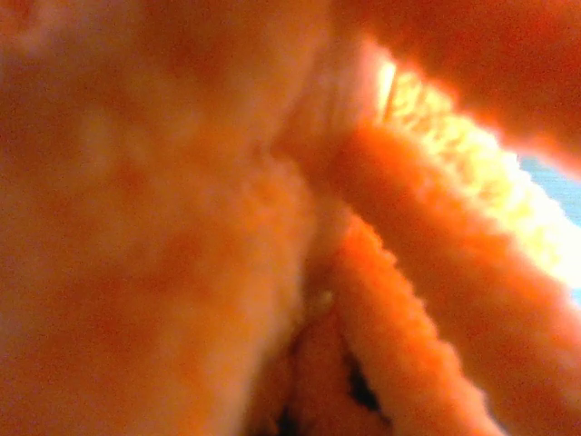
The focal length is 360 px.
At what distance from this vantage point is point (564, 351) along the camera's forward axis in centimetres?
3.3

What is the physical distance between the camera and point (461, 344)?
0.033 metres

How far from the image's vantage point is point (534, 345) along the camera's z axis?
0.034 meters

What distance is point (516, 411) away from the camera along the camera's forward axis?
30mm

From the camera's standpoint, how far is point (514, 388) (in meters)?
0.031

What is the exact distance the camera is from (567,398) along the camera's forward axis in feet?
0.100

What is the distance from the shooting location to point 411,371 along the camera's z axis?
0.143 feet

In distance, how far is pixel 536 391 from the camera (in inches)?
1.22
